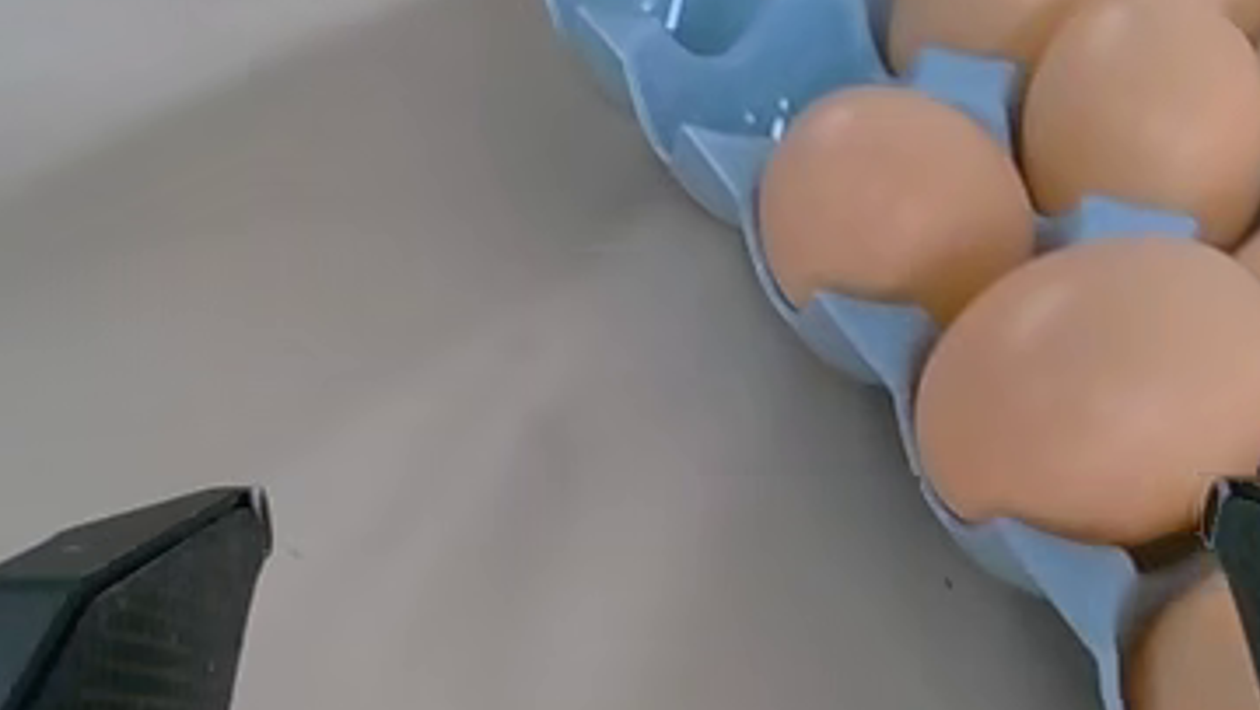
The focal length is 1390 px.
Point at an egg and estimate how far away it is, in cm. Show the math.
Pixel: (1121, 375)
Endpoints: (1104, 239), (1104, 540)
Apparent size = 540 − 239 = 301 px
Physical size ≈ 4.2 cm
Depth = focal length × physical size / apparent size = 1390 × 4.2 / 301 = 19.4 cm
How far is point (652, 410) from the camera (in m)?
0.237
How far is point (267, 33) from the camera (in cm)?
32.0
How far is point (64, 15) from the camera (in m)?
0.323
